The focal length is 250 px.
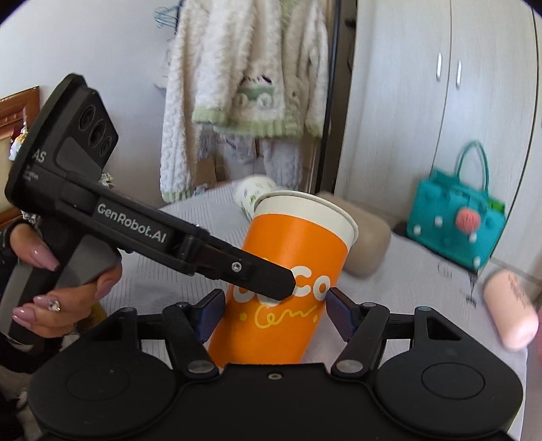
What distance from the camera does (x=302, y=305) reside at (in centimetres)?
12.1

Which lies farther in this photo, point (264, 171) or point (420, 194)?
point (264, 171)

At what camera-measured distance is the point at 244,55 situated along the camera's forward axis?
56.1 centimetres

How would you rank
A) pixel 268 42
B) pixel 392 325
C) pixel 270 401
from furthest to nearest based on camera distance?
1. pixel 268 42
2. pixel 392 325
3. pixel 270 401

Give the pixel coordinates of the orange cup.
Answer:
(298, 249)

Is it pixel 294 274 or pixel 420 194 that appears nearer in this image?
pixel 294 274

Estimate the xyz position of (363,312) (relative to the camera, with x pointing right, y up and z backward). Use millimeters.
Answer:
(37, -31, -95)

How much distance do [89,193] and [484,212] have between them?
0.77 metres

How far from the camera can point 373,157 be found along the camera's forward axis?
2.746 feet

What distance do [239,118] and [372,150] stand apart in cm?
48.3

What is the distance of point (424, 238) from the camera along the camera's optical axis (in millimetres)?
668

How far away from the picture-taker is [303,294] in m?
0.12

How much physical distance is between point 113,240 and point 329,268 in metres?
0.10

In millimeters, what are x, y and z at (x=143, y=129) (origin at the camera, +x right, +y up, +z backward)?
(-732, 603, -1196)

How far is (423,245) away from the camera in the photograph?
689 mm

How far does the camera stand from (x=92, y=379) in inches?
1.69

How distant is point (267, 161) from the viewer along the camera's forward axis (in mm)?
1048

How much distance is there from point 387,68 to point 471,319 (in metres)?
0.82

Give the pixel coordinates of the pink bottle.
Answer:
[510, 310]
